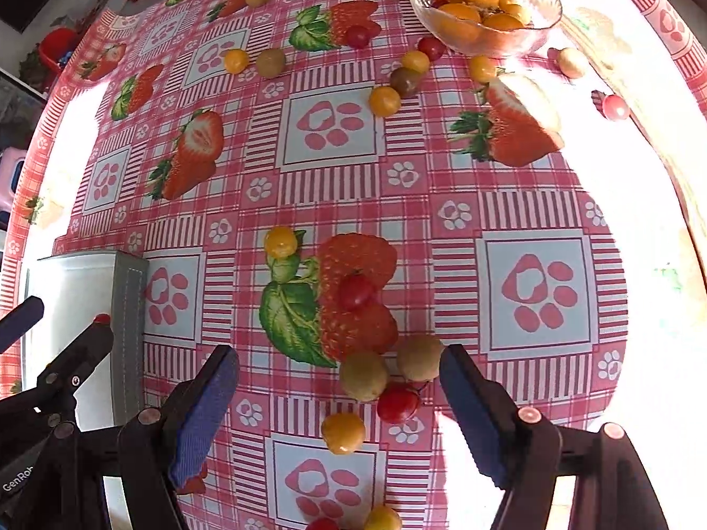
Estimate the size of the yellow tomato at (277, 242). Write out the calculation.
Real size ≈ 2.1 cm
Opposite edges: (264, 247), (295, 237)
Apparent size = √((295 − 264)² + (247 − 237)²) = 33 px
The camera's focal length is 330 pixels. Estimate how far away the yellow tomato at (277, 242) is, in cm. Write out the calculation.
Distance = focal length × real size ÷ apparent size = 330 × 2.1 ÷ 33 = 21.0 cm
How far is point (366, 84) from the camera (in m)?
0.216
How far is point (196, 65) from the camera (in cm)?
27.7
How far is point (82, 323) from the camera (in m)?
0.245
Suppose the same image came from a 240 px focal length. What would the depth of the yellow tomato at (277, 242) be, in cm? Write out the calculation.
Distance = focal length × real size ÷ apparent size = 240 × 2.1 ÷ 33 = 15.3 cm
